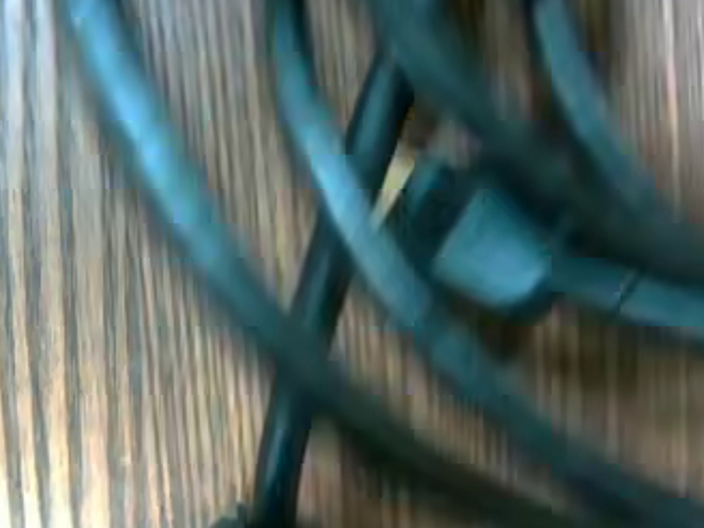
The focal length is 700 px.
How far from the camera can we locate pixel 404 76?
0.295 ft

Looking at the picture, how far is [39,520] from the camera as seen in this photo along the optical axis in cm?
9.6

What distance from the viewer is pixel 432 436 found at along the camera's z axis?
0.095 m

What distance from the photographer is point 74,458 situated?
0.096 m

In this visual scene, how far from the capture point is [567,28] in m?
0.092

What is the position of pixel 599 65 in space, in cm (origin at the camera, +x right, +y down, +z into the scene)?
(3.1, -2.5, 9.4)

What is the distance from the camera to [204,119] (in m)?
0.094

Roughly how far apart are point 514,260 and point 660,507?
4.0cm

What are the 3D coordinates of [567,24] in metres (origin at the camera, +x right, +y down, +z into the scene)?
(0.026, -0.030, 0.092)

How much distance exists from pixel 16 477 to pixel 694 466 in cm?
9.4

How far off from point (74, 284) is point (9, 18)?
3.9 centimetres

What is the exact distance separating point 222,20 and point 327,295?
0.040 m

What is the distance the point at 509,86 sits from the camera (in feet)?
0.306

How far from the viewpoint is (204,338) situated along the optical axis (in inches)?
3.74

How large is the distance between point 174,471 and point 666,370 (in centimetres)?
6.8

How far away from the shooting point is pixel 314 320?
0.092 m

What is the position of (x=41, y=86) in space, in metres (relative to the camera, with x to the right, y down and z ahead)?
(-0.044, -0.025, 0.095)

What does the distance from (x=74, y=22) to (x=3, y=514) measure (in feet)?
0.235
